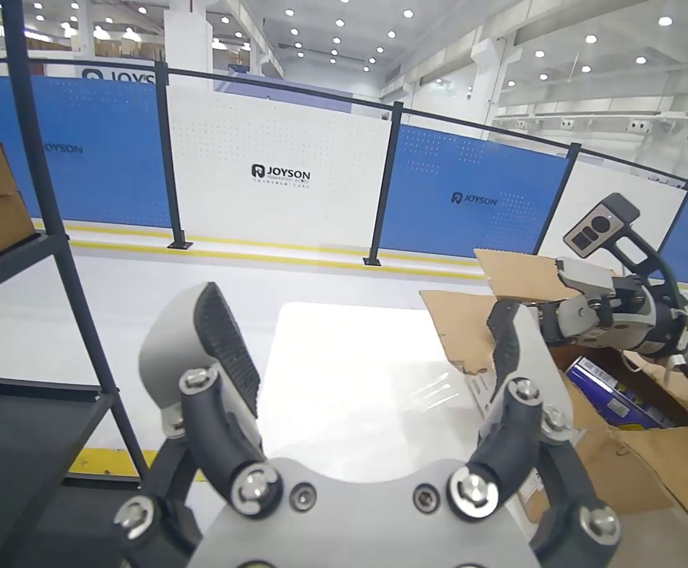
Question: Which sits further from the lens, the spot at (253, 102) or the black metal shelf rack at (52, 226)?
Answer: the spot at (253, 102)

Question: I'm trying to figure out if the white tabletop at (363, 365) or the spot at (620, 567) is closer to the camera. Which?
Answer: the spot at (620, 567)

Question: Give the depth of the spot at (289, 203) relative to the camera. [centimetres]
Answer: 226cm

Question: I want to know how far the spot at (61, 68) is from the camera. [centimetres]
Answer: 171cm

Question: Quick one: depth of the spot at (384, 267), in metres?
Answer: 2.42m

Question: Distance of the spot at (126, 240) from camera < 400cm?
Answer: yes

